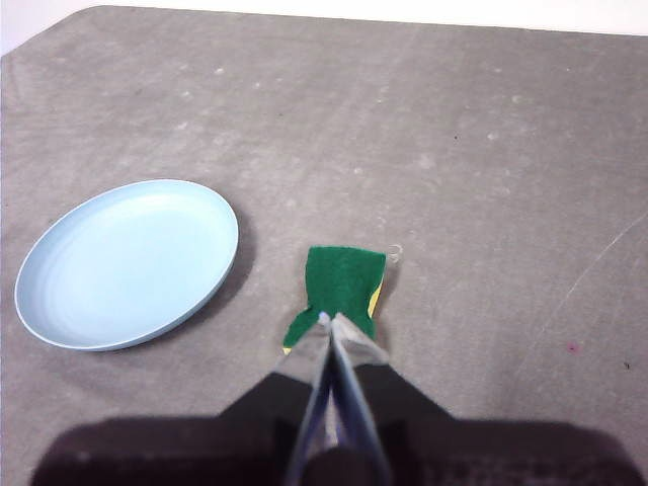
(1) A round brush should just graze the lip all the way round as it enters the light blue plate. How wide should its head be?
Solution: approx. 19.3 cm
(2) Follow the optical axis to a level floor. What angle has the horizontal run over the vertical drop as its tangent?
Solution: approx. 42 deg
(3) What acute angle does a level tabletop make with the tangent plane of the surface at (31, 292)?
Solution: approx. 32 deg
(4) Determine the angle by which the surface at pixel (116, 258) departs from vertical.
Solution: approx. 89 deg
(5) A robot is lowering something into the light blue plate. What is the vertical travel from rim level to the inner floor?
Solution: approx. 1.9 cm
